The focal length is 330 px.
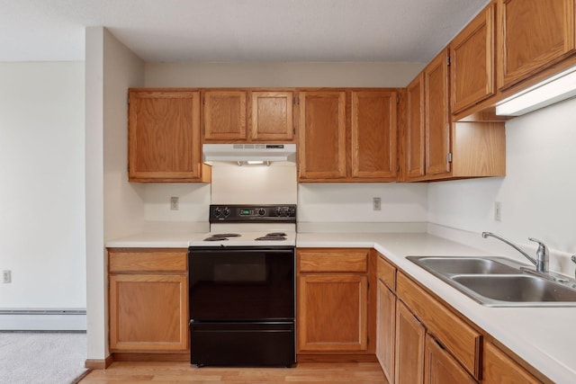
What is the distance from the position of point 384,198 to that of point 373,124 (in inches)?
28.2

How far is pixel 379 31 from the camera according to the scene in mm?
2395

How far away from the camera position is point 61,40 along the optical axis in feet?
8.45

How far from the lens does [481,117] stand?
1.76 metres

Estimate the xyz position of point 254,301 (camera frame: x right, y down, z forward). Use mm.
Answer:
(-243, 791, 2365)

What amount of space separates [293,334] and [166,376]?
922 mm

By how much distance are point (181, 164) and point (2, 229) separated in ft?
5.99

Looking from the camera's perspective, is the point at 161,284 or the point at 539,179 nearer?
the point at 539,179

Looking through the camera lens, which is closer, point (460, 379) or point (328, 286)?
point (460, 379)

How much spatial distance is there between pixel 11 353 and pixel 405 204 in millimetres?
3439

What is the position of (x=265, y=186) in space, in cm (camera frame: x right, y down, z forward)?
(-20, -5, 298)

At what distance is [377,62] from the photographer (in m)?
2.96

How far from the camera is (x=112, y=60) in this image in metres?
2.46

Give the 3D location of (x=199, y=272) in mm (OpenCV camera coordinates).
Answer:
(-638, 577, 2363)

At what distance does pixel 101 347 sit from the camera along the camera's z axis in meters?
2.36

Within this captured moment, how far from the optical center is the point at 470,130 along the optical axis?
72.4 inches

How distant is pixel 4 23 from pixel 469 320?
10.8 ft

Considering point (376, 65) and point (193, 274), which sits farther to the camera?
point (376, 65)

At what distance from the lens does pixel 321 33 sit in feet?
7.95

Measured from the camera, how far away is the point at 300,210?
3006mm

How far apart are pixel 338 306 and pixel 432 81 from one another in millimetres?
1658

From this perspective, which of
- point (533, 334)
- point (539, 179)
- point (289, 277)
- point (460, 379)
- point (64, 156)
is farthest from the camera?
point (64, 156)

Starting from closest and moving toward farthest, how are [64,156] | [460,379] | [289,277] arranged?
[460,379] < [289,277] < [64,156]
